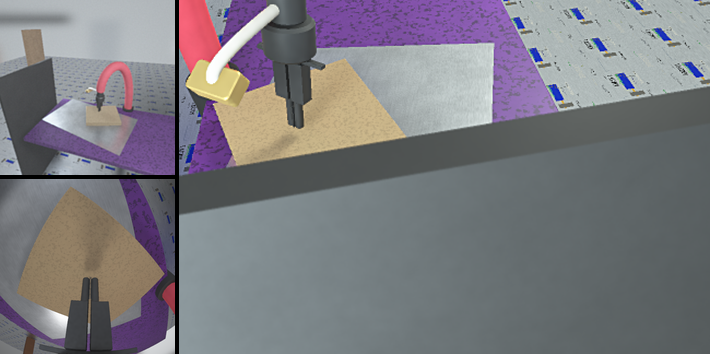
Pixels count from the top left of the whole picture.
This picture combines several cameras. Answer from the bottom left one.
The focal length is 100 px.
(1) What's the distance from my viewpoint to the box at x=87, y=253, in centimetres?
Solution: The box at x=87, y=253 sits about 15.2 centimetres away.
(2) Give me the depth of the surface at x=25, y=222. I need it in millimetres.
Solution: 145 millimetres.
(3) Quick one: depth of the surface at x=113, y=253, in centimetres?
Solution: Somewhere near 15.6 centimetres.
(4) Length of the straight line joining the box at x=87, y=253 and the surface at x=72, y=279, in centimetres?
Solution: Roughly 5.2 centimetres.
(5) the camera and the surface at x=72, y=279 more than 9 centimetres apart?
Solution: Yep
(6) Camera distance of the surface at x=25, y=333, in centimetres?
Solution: Close to 156.9 centimetres.
